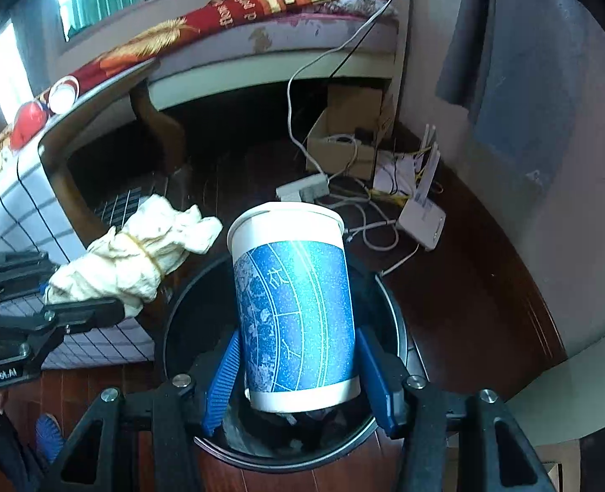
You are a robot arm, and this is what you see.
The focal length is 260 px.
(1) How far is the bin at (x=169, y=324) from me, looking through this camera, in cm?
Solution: 22.9 cm.
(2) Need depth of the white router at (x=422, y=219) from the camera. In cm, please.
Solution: 58.2 cm.
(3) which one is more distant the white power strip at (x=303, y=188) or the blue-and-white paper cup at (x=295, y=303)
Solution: The white power strip.
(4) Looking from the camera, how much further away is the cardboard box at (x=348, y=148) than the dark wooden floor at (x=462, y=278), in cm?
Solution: 15.4 cm.
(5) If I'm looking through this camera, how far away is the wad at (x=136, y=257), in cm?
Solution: 12.0 cm.
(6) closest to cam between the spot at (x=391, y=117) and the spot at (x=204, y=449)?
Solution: The spot at (x=204, y=449).
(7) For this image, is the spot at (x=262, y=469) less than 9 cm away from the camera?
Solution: No.
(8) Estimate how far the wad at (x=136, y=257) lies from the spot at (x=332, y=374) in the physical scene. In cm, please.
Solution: 11.7 cm.
